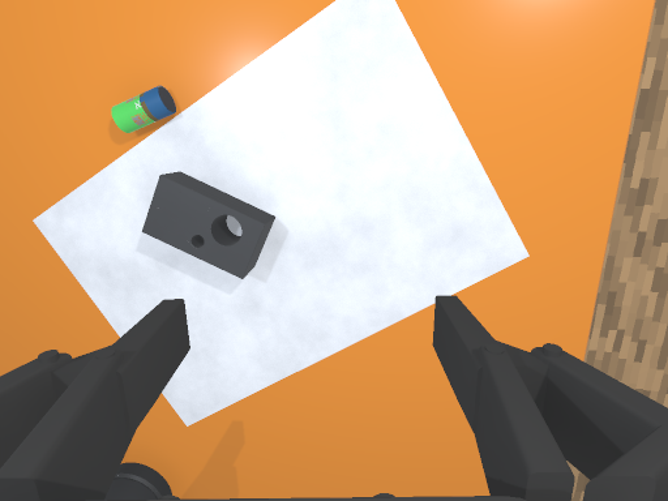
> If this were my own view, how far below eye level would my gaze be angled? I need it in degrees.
roughly 74°
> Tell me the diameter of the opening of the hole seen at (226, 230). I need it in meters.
roughly 0.029 metres
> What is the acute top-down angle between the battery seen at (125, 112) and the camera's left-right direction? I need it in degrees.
roughly 21°
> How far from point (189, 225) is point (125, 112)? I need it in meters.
roughly 0.114 metres
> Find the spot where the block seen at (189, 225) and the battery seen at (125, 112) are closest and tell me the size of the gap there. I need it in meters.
roughly 0.048 metres
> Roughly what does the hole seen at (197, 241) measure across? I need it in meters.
roughly 0.012 metres
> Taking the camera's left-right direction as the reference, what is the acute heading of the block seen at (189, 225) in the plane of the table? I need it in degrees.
roughly 25°
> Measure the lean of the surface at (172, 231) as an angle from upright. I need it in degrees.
roughly 90°
